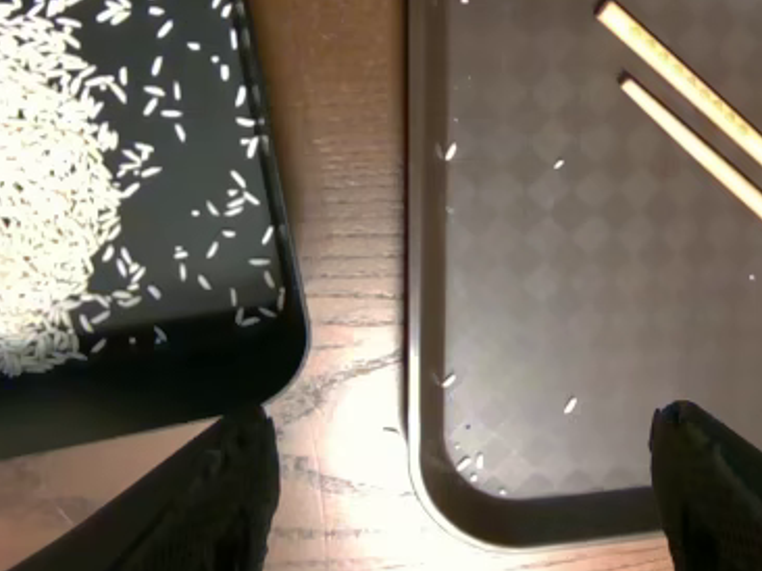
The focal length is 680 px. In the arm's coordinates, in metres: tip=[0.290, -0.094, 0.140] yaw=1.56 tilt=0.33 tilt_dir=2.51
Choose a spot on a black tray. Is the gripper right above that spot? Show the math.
Black tray: pixel (608, 292)
Spot straight below the gripper: (373, 214)
Gap right in the picture ≈ 0.091 m
Gap up in the picture ≈ -0.033 m
Picture right, in the arm's axes = (cos(yaw), sin(yaw)) = (cos(1.56), sin(1.56)) = (0.011, 1.000)
Picture up, in the arm's axes = (-sin(yaw), cos(yaw)) = (-1.000, 0.011)
Move = gap right · picture right + gap up · picture up = 0.091 · (0.011, 1.000) + (-0.033) · (-1.000, 0.011) = (0.034, 0.091) m
Goal = tip + move = (0.290, -0.094) + (0.034, 0.091) = (0.324, -0.003) m
Distance to move = √(0.034² + 0.091²) = 0.097 m
Lined up (within 0.02 m)? 0.097 ≥ 0.02, so no
